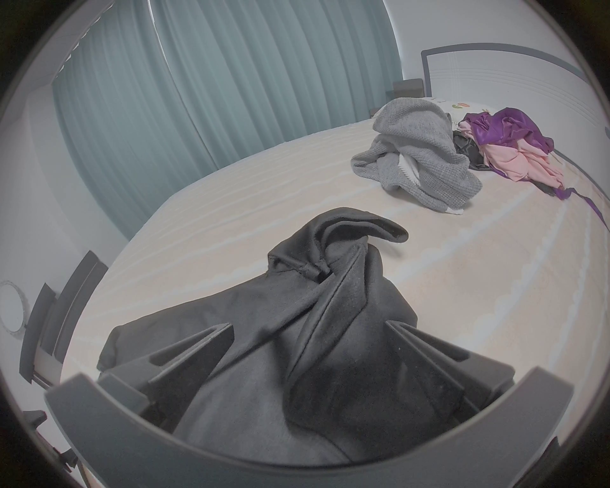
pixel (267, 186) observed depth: 374 mm
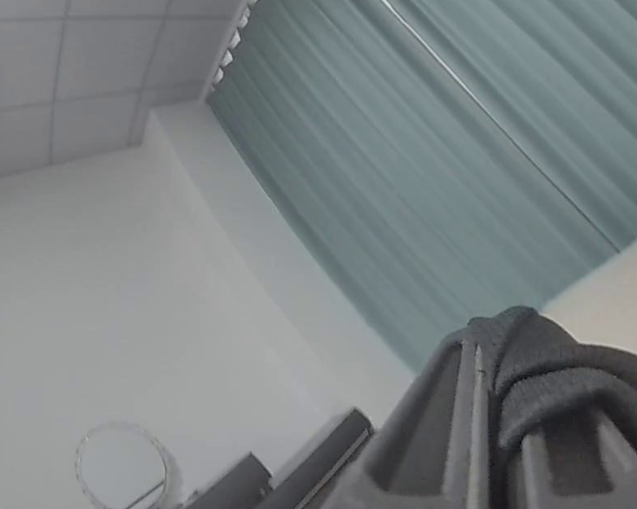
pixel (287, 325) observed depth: 2752 mm
